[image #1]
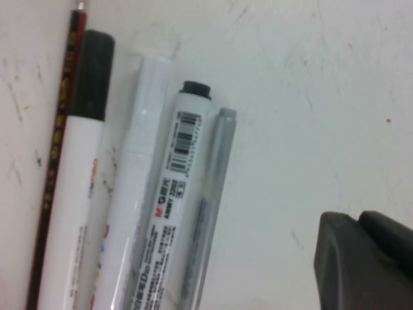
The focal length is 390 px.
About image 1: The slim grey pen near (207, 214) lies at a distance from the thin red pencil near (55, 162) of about 2.9in.
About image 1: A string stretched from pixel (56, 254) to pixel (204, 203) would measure 2.7in.
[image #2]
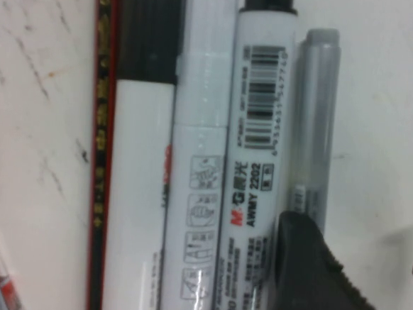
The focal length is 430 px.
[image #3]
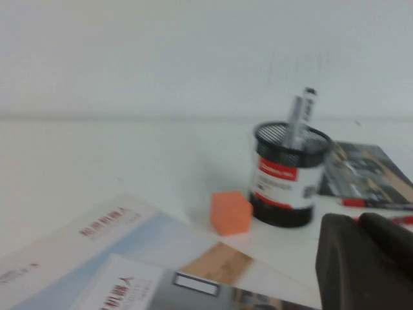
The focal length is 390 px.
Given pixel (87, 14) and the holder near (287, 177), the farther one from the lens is pixel (87, 14).
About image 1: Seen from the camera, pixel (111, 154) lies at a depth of 7.2in.
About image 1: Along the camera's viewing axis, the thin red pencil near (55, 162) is 7.0in out.
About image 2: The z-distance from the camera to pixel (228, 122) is 4.2in.
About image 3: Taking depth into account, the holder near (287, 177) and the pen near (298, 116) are 2.6in apart.
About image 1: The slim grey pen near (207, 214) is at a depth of 7.3in.
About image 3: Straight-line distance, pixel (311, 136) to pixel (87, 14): 16.4in.
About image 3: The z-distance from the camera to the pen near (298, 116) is 16.5in.
